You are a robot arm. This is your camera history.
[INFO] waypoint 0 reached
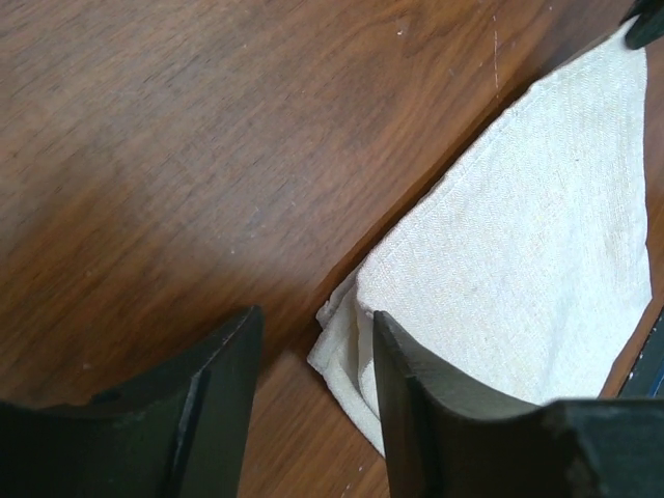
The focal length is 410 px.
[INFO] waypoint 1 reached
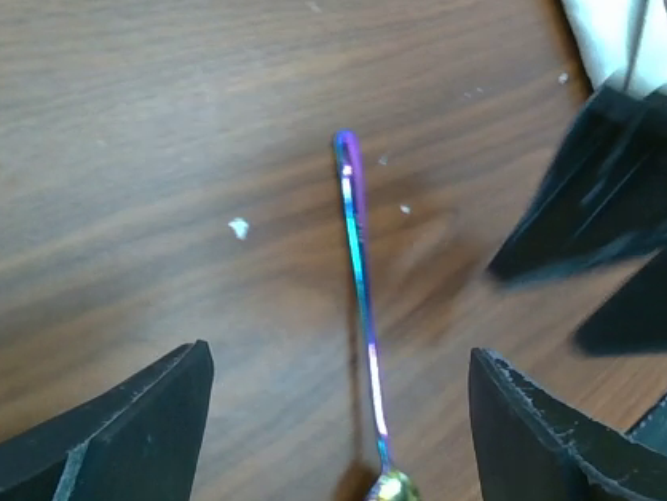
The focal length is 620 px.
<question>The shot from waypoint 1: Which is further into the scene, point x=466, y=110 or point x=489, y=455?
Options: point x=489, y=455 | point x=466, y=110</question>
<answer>point x=466, y=110</answer>
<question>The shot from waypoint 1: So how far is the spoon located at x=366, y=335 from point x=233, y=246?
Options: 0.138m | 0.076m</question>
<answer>0.076m</answer>
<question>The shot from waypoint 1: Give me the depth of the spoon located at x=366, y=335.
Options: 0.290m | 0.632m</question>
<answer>0.290m</answer>
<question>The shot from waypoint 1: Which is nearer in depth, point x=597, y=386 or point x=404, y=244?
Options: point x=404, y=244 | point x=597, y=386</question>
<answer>point x=404, y=244</answer>
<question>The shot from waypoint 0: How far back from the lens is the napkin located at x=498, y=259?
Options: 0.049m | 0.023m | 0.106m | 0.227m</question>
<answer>0.227m</answer>
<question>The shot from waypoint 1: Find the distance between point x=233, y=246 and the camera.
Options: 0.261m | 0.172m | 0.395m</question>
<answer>0.261m</answer>
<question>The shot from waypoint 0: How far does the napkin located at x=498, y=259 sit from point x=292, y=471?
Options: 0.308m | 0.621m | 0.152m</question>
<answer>0.152m</answer>
